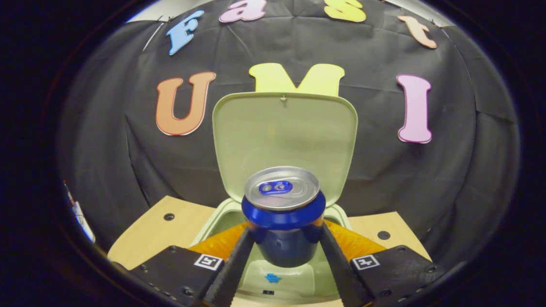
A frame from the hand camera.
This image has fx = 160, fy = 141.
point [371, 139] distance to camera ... 0.457 meters
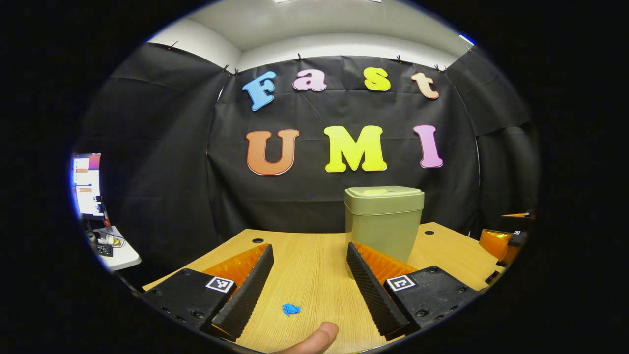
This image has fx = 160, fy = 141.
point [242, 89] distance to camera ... 0.819 meters
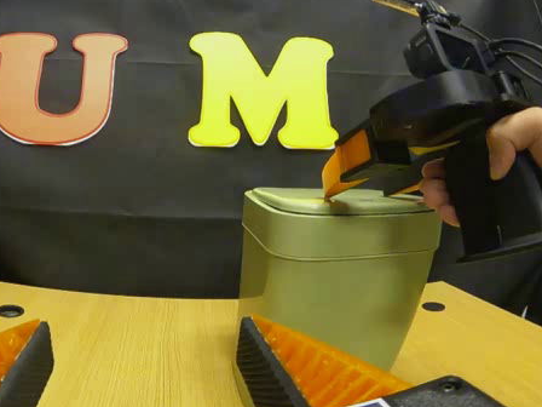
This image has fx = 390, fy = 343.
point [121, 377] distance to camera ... 0.417 meters
